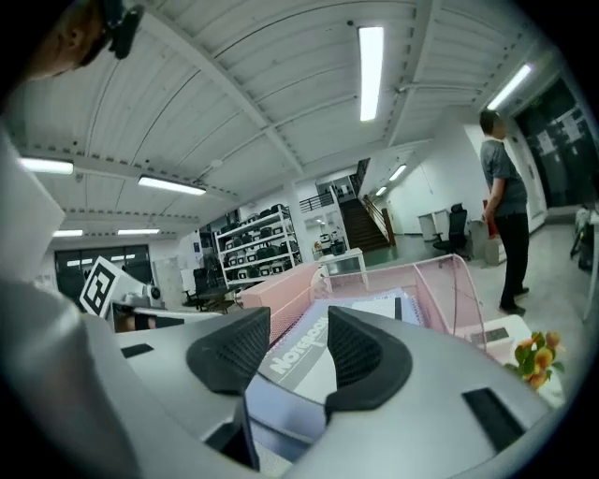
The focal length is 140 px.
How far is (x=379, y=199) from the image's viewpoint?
457.1 centimetres

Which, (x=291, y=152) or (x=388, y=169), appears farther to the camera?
(x=388, y=169)

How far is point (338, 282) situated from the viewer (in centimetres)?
34.1

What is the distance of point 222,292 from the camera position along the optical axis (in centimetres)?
296.3

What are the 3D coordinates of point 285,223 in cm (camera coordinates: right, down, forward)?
(-25.9, -28.9, 295.5)

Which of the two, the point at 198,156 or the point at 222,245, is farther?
the point at 222,245

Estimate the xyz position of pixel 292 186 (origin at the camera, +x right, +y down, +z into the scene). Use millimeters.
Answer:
(-131, -1152, 3131)

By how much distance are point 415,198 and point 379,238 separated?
1650 mm

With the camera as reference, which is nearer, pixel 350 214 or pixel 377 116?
pixel 377 116

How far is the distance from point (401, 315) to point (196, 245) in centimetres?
599.3

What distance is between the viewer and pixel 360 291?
29.4 cm

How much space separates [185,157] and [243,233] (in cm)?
228.7

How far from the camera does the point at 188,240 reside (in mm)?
4660

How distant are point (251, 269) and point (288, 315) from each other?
327.0 centimetres

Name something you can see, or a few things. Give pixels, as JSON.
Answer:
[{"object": "notebook", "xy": [280, 412]}]

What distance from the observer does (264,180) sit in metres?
3.279

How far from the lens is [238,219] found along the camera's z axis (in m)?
4.716

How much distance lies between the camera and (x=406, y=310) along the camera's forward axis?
0.568 ft
